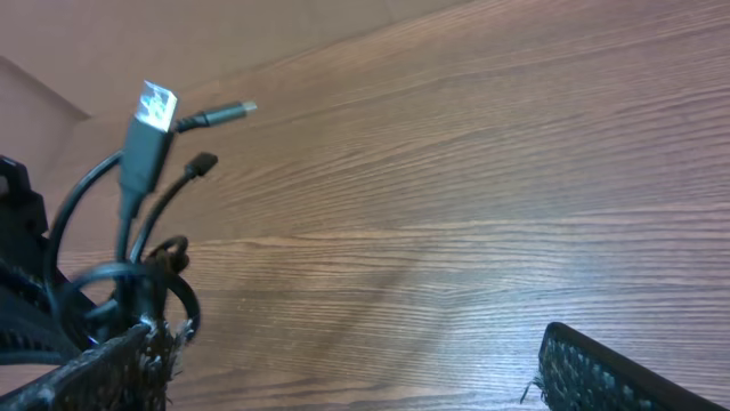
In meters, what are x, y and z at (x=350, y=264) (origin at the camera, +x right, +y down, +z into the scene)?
(-0.013, 0.069, 0.425)

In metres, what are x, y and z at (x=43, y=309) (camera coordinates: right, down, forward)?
(-0.138, 0.046, 0.159)

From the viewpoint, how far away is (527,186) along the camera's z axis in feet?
1.259

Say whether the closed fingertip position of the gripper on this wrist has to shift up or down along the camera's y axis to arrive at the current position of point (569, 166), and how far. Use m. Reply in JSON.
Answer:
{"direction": "up", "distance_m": 0.073}

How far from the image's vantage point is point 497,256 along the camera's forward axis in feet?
1.190

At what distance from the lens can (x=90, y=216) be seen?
27.78 inches

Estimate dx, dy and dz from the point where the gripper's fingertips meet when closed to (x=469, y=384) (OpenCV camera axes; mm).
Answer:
(93, 122, 225)

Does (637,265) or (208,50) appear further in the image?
(208,50)

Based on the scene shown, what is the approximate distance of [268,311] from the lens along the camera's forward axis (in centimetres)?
43.9

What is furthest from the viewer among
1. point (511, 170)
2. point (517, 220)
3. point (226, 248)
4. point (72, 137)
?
point (72, 137)

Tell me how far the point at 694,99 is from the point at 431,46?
0.320m

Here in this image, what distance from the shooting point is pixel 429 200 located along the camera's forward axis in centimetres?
42.4

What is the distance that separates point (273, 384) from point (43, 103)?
926 millimetres

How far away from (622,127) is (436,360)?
0.298 meters

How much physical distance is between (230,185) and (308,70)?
24.2 cm

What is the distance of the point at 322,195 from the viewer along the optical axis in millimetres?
491

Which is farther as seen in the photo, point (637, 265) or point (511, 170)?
point (511, 170)

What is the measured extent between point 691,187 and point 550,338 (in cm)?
34.1

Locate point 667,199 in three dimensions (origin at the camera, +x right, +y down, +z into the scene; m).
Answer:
(0.272, -0.004, 0.326)

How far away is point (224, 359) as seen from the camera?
1.420ft

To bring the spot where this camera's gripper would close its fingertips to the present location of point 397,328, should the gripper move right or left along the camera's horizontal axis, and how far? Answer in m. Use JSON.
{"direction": "right", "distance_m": 0.036}

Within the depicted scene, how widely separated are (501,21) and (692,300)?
0.407m

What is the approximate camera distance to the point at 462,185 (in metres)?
0.416

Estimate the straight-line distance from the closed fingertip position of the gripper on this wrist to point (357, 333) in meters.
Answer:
0.304

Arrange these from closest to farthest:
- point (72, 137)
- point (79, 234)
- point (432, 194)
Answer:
point (432, 194) → point (79, 234) → point (72, 137)

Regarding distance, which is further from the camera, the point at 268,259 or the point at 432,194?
the point at 268,259

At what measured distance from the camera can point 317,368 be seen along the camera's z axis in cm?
38.2
